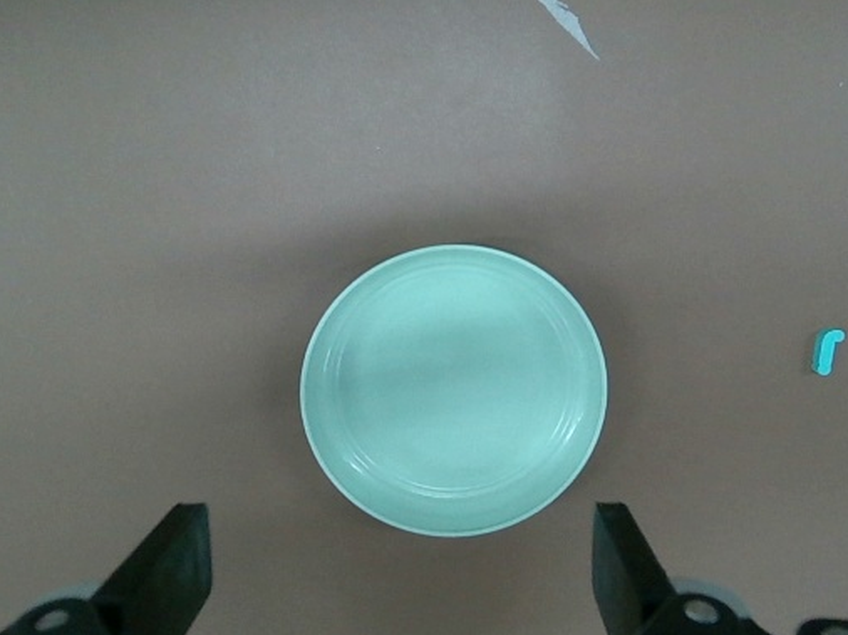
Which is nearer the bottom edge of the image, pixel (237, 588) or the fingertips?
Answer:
pixel (237, 588)
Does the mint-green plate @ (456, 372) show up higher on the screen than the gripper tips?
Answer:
yes
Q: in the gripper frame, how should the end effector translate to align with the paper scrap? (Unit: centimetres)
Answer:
7.5cm right, then 20.9cm up
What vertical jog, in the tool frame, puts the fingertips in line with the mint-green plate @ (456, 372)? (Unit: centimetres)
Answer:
3.0cm down
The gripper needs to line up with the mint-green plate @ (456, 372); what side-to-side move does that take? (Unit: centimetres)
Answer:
1.8cm right
